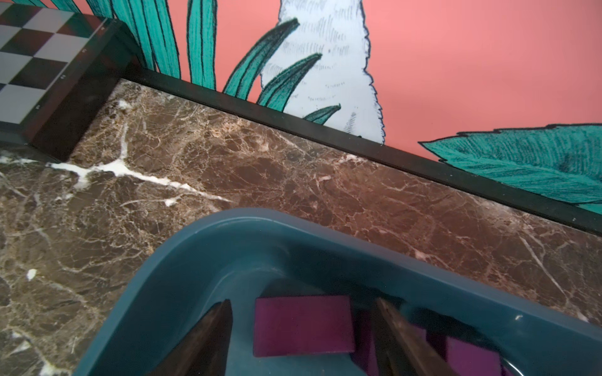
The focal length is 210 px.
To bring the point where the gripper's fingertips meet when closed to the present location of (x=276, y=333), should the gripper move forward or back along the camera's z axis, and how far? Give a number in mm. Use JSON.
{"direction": "forward", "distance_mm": 30}

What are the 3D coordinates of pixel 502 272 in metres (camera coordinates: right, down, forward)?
(0.158, 0.057, 0.162)

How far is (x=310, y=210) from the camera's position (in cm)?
17.4

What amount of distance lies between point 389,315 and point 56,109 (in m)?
0.262

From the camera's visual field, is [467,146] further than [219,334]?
Yes

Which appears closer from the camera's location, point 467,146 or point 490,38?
point 490,38

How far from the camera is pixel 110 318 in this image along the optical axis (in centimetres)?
8.2

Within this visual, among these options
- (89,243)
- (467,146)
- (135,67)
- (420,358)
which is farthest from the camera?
(135,67)

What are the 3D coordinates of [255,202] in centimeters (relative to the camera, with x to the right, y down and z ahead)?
(-3.5, 0.7, 17.5)

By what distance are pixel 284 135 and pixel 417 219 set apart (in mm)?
135

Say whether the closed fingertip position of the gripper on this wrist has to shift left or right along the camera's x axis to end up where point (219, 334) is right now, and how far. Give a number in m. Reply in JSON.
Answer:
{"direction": "left", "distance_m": 0.032}

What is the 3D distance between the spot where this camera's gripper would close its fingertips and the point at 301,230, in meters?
0.034

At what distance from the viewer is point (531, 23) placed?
0.123 m

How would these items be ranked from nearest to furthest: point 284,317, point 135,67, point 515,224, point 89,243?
point 284,317 → point 89,243 → point 515,224 → point 135,67

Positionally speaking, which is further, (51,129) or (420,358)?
(51,129)

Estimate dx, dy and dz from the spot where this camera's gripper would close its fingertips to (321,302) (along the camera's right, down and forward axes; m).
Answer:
(0.014, 0.013, 0.038)

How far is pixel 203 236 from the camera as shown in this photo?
100 mm

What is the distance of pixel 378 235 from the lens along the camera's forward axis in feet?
0.552

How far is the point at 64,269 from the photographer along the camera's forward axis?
0.484ft

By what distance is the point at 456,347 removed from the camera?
113mm

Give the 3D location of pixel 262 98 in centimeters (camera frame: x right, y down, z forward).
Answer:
(-3.9, -9.8, 23.3)

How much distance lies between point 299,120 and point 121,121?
17.2cm

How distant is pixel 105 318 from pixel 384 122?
265mm

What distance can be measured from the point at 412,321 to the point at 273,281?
0.092m

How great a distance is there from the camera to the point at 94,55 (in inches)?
7.41

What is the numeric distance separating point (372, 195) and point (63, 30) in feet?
1.044

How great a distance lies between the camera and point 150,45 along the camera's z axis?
8.89 inches
